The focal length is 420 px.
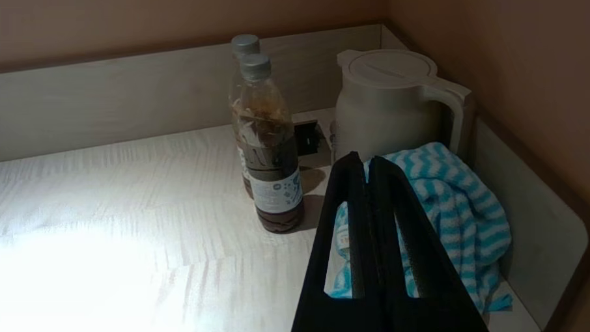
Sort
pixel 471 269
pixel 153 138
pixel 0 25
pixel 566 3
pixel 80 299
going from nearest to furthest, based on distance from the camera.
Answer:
pixel 566 3, pixel 471 269, pixel 80 299, pixel 0 25, pixel 153 138

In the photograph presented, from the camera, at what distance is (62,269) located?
55.6cm

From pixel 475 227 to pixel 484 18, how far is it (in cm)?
23.2

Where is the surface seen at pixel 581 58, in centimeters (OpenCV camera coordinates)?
(23.9, -9.0, 32.9)

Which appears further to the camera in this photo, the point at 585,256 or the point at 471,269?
the point at 471,269

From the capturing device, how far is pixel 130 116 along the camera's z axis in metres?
0.756

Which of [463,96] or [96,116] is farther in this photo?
[96,116]

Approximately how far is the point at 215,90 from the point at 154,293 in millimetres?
375

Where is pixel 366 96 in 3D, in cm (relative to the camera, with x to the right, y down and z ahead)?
(8.5, -8.2, 49.5)

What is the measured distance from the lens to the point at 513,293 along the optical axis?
45.3 centimetres

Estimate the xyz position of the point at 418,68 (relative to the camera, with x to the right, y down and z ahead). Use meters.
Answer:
(0.150, -0.118, 0.500)

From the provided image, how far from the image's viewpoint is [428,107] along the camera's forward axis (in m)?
0.489

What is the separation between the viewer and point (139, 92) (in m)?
0.732

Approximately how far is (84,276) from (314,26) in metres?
0.519

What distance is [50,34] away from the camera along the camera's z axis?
0.673 metres

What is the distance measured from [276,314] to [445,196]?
0.228 m

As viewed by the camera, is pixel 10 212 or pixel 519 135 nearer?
pixel 519 135

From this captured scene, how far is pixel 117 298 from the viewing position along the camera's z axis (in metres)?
0.510

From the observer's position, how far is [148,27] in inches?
27.19

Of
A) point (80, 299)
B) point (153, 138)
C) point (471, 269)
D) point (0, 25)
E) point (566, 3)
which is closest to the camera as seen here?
point (566, 3)

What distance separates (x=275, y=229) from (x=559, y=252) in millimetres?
340

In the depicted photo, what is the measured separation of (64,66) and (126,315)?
41.5 cm

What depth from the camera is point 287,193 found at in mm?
528
